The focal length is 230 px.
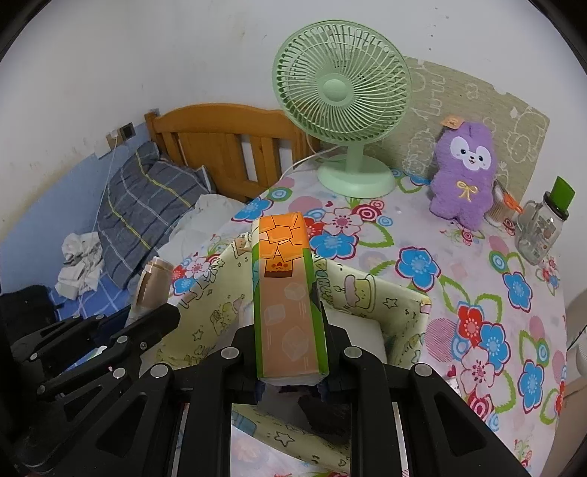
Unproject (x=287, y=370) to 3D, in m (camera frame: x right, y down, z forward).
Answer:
(-0.002, 0.042, 0.065)

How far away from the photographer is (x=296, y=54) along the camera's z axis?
0.853ft

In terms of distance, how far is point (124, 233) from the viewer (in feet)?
2.328

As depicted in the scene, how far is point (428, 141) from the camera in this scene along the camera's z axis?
43.0 cm

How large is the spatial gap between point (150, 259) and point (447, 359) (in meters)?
0.858

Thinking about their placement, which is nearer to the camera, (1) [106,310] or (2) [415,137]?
(2) [415,137]

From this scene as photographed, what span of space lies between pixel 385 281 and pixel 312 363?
0.446ft

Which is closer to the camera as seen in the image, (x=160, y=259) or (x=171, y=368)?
(x=171, y=368)

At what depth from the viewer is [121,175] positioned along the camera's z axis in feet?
2.782

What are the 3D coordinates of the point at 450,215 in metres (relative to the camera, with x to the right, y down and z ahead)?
(0.300, -0.047, 0.367)

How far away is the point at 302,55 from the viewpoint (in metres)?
0.257

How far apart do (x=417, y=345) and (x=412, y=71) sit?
0.507m

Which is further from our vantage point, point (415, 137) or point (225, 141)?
point (225, 141)

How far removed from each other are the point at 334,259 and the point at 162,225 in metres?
0.666

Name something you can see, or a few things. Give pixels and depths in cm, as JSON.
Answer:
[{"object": "green-orange pack", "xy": [287, 293], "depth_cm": 8.2}, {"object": "cloth bin", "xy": [404, 304], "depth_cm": 18.1}]

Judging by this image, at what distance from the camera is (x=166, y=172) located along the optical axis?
849 mm

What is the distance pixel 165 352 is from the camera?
157mm

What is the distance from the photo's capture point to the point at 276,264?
0.089 metres
